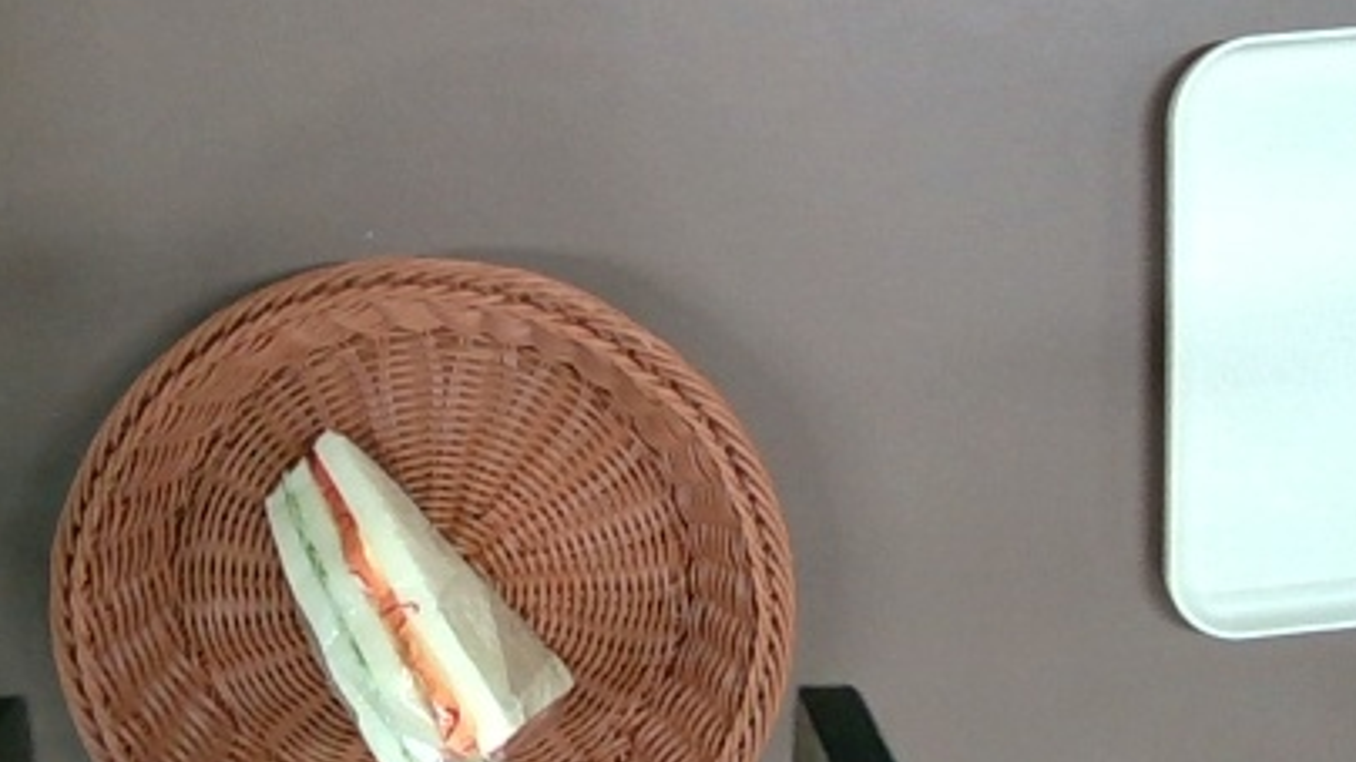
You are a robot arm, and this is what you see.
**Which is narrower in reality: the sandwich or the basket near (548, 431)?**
The sandwich

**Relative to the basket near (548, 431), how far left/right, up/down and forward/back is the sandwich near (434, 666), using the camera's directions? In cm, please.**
3.8 centimetres to the left, 7.3 centimetres down and 8.2 centimetres back

